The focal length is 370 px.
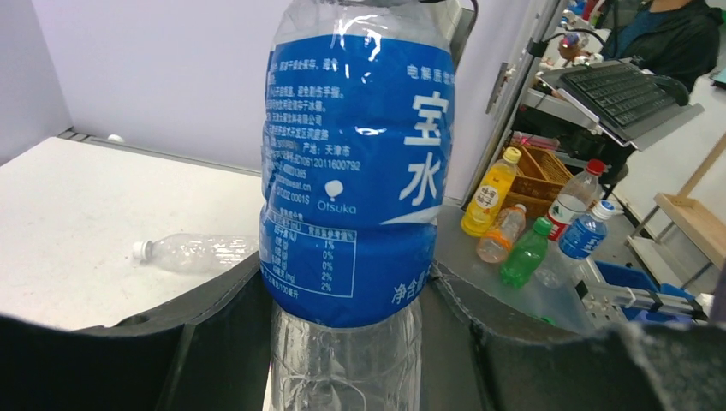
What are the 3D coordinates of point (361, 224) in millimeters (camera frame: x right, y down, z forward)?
(0, 3, 88)

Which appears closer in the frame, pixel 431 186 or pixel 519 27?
pixel 431 186

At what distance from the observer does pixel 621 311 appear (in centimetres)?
76.5

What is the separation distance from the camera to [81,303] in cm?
56.3

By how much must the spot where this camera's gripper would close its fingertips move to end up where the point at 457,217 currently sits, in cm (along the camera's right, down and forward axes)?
(24.2, 0.2, 75.8)

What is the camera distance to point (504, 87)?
2.598 ft

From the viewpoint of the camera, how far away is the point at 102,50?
2.699ft

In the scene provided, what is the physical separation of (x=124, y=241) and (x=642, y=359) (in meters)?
0.785

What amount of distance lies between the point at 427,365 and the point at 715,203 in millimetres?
2707

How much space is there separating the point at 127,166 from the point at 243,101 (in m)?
0.302

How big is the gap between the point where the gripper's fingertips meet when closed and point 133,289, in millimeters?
589

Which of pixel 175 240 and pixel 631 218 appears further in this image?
pixel 631 218

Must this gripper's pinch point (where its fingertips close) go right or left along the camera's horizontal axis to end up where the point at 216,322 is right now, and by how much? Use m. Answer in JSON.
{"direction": "left", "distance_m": 0.026}

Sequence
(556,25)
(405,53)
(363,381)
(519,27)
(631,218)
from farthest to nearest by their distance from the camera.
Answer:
(631,218) > (519,27) > (556,25) > (363,381) > (405,53)

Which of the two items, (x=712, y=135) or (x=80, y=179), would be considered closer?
(x=80, y=179)

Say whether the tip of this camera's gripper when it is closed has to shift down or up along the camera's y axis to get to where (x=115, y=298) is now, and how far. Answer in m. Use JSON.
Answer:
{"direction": "down", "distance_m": 0.122}

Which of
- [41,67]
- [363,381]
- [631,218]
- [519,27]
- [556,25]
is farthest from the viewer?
[631,218]

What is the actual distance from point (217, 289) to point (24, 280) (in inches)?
27.32

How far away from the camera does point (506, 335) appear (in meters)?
0.062

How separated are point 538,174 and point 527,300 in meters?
0.501

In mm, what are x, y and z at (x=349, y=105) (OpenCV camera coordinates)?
(-2, -23, 81)

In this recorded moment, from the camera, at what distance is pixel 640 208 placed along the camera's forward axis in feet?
8.324

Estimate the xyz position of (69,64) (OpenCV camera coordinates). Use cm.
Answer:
(-67.7, -33.8, 85.1)

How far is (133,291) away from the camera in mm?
594

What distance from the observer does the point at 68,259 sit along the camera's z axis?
62.0cm

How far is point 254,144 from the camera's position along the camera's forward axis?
0.920 m

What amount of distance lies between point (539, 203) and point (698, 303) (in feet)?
1.226
